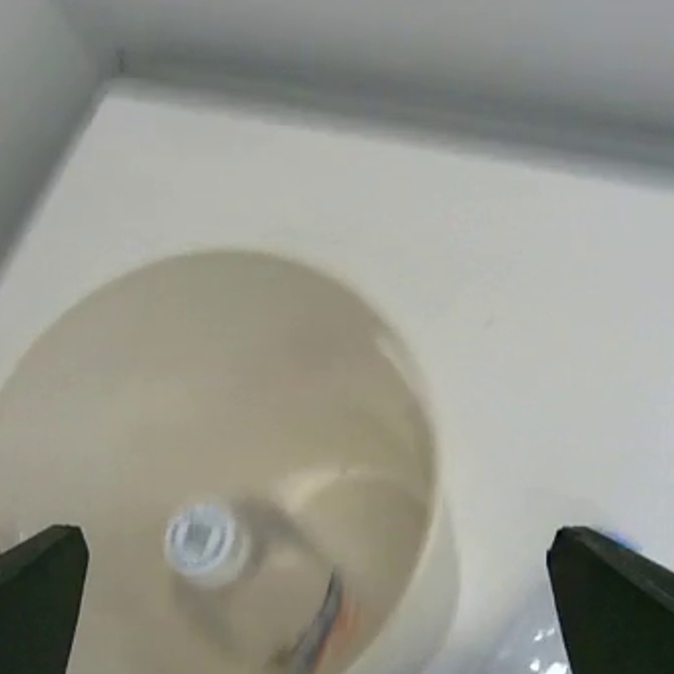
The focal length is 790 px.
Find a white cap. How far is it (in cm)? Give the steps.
Position in the image: (206, 535)
Edges: (178, 573), (238, 514)
Size in pixels = sqrt((238 - 178)^2 + (573 - 514)^2) = 84 px
True size ≈ 4.8 cm
Depth = focal length * true size / size in pixels = 790 * 4.8 / 84 = 45.1 cm
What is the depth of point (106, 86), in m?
0.714
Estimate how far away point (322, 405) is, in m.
0.424
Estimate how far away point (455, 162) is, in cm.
59.2
